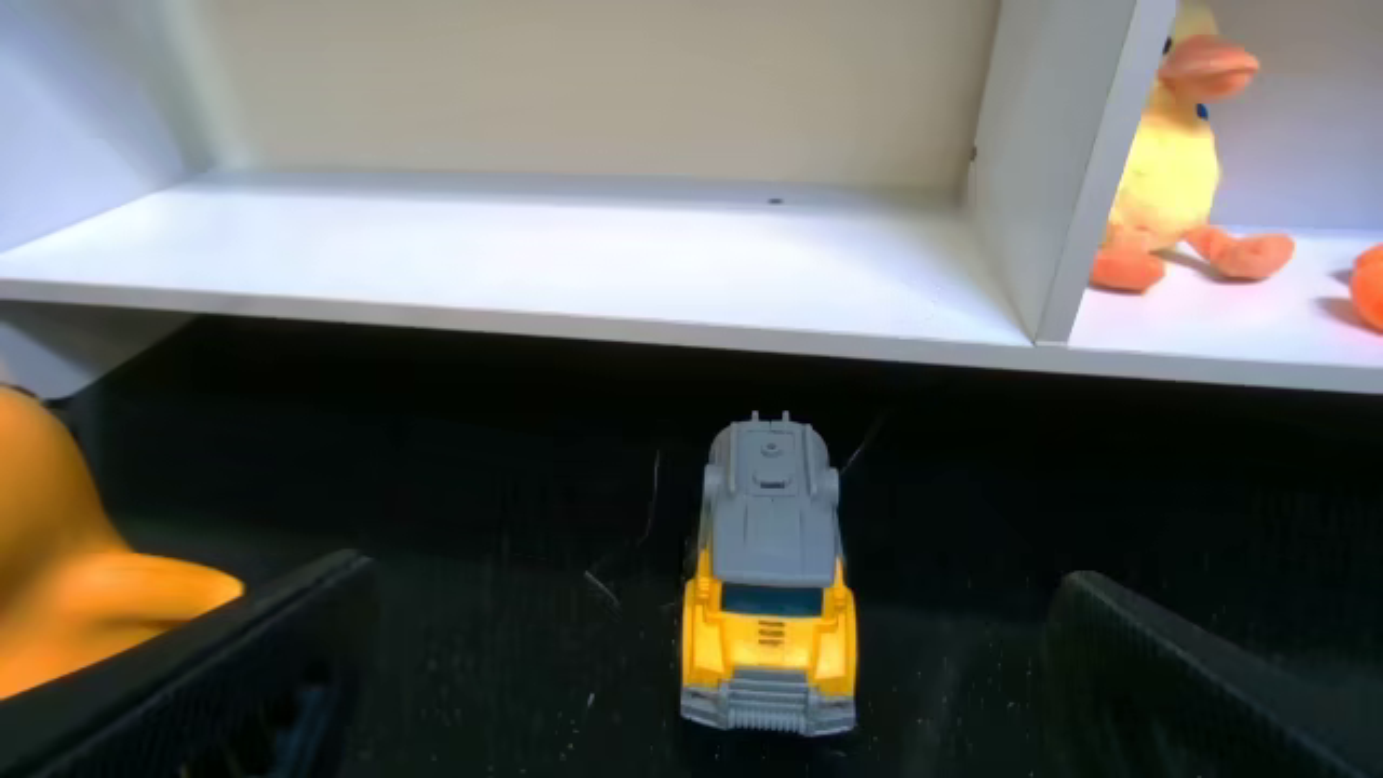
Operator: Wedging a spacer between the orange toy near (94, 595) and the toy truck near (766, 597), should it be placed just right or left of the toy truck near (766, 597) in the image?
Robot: left
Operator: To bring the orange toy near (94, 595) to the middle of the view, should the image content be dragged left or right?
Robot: right
